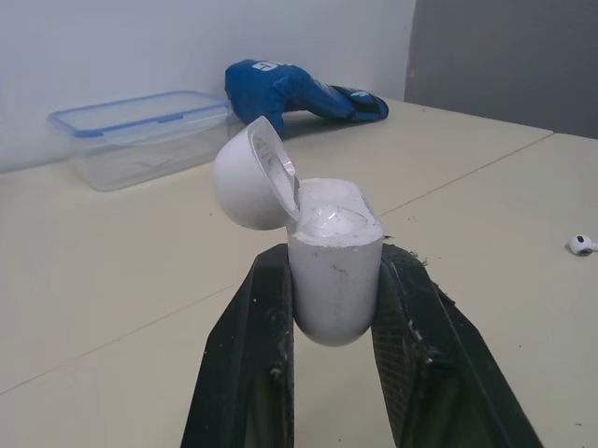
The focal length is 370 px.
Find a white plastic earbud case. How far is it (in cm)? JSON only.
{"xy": [334, 233], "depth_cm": 7.3}
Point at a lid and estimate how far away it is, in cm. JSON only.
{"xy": [256, 184], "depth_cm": 7.1}
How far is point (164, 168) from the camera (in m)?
0.464
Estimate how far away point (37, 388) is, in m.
0.202
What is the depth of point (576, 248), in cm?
28.9
